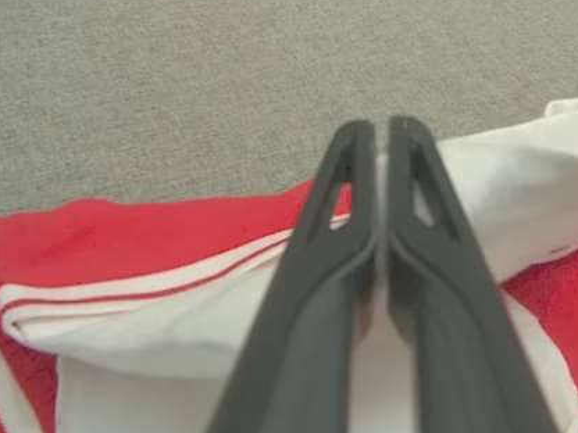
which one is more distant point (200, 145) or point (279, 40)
point (279, 40)
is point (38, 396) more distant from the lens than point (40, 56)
No.
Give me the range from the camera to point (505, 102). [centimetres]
28.2
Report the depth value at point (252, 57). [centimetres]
28.5
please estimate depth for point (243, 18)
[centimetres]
30.6
